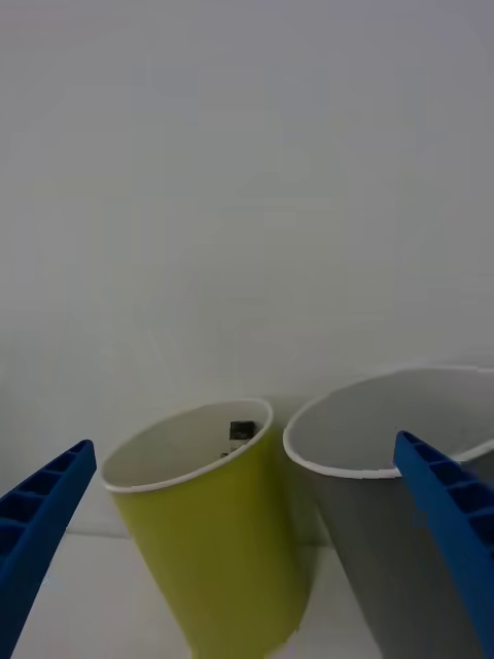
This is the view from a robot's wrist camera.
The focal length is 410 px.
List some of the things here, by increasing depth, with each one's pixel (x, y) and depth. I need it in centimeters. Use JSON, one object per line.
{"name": "yellow-green cup", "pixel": [216, 535], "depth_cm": 38.0}
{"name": "gray cup", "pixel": [342, 442], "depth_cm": 40.4}
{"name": "small black object", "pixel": [239, 429], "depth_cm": 46.3}

